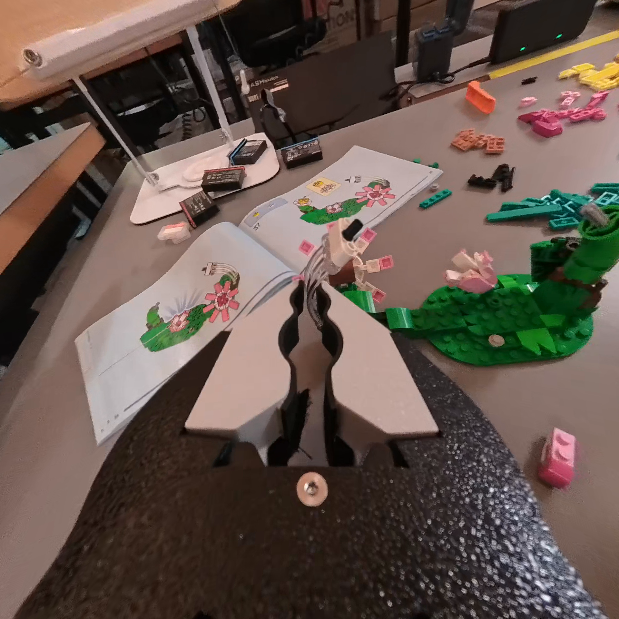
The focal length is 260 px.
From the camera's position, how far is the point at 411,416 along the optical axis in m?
0.067

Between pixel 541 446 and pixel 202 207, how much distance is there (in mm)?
373

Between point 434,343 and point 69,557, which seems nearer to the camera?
point 69,557

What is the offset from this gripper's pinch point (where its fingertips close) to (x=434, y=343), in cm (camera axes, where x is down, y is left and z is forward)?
(3.7, -8.1, 1.7)

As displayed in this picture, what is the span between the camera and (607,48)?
34.5 centimetres

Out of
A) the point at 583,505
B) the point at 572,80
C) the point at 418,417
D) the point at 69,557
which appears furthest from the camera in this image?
the point at 572,80

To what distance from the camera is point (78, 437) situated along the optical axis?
0.639 ft

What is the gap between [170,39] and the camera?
111.8cm

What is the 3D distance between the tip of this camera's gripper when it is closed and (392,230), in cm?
13.4

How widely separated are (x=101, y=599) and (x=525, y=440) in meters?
0.173

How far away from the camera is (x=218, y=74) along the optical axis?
107.23 inches

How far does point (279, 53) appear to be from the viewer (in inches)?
68.26

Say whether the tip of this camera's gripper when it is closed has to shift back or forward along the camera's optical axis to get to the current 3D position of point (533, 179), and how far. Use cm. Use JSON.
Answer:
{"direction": "forward", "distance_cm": 8.7}

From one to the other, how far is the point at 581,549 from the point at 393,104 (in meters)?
0.514

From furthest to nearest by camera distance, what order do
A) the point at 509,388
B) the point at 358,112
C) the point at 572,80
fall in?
1. the point at 358,112
2. the point at 572,80
3. the point at 509,388

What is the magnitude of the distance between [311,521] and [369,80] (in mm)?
585

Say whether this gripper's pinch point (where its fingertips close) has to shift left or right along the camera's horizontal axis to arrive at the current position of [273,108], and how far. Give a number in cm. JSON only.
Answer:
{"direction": "left", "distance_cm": 5.3}

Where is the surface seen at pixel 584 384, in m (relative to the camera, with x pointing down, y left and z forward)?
(0.041, -0.150, 0.142)

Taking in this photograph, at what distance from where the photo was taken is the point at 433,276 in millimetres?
204

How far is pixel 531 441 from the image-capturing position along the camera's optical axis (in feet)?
0.438

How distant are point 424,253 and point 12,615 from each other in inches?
13.58

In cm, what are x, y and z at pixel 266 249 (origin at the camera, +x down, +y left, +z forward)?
(-6.1, 4.3, 26.2)

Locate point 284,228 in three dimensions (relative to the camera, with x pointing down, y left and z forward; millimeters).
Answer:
(-84, 26, 271)

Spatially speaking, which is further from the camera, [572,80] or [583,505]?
[572,80]

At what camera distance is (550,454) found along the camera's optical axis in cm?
12.2

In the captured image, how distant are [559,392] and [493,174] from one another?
0.210 m

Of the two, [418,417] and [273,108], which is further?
[273,108]
